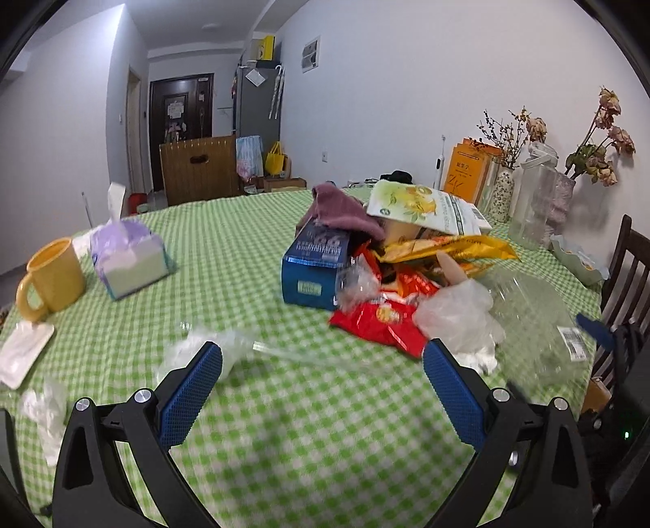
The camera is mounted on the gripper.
lens-to-yellow wrapper at (451, 248) distance ... 11.0 inches
true distance the purple cloth at (341, 211) to the red snack bag at (380, 327) ... 6.4 inches
measured depth of the purple cloth at (341, 211) ... 12.5 inches
the tissue pack at (130, 256) depth estimate ... 9.5 inches
the green checked tablecloth at (252, 228) z distance from camera ... 17.5 inches
camera range to the pale fruit-printed pouch at (427, 207) ... 13.1 inches
distance between the blue box at (315, 264) and the tissue pack at (130, 256) ... 9.0 inches
nearer the camera, the blue box at (315, 264) or the spot at pixel (345, 102) ... the blue box at (315, 264)
